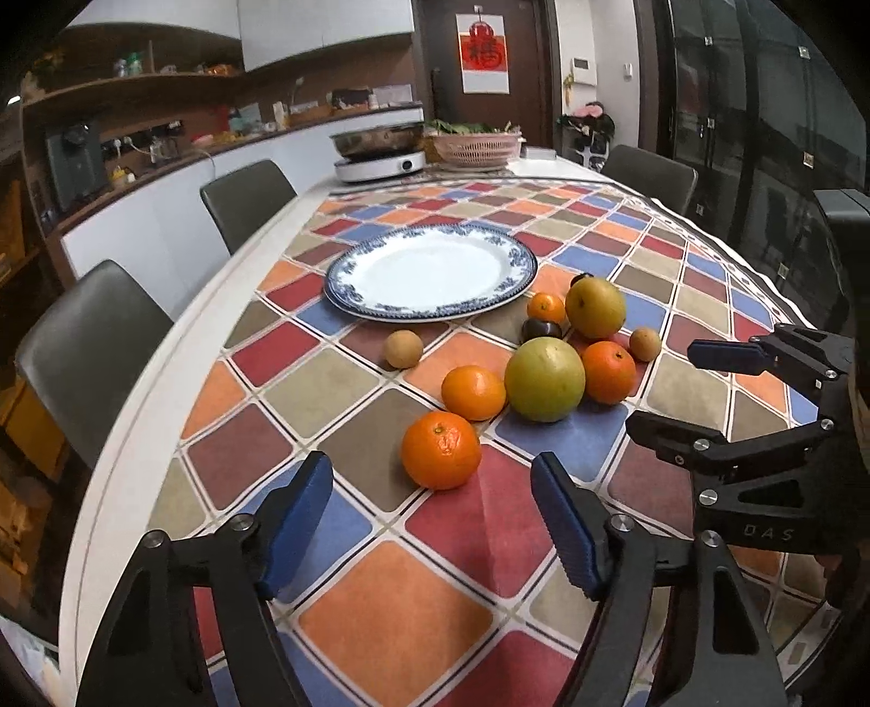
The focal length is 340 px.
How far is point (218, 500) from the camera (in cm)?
16.6
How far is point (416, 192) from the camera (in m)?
0.612
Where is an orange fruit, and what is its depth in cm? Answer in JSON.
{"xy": [442, 445], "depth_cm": 15.2}
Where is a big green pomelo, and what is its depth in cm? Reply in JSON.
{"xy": [545, 376], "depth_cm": 17.1}
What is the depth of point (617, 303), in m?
0.217
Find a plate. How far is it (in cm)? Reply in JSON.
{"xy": [415, 273], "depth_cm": 33.5}
